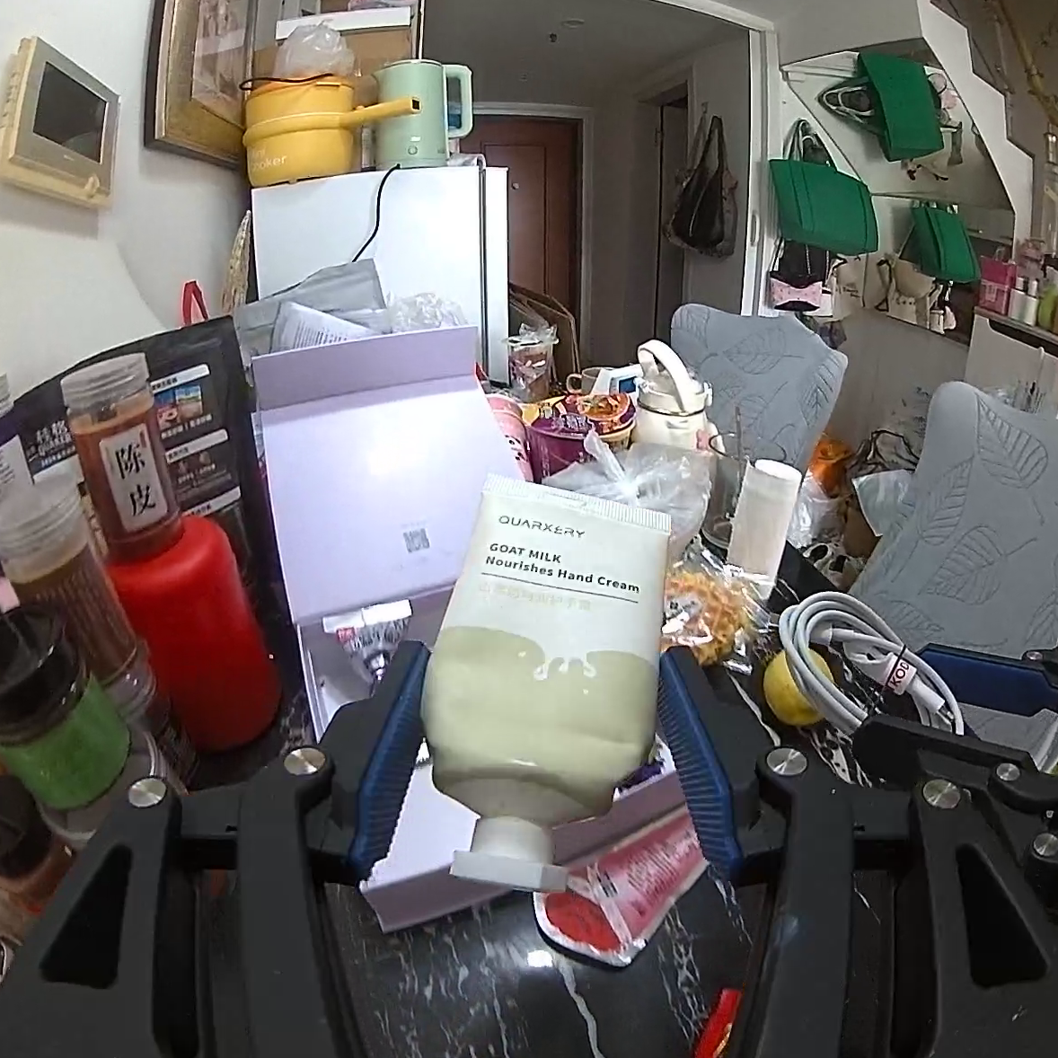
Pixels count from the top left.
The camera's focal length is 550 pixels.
Q1. For my lab report, what is the width of the white hand cream tube @ (539,700) in cm?
A1. 4.8 cm

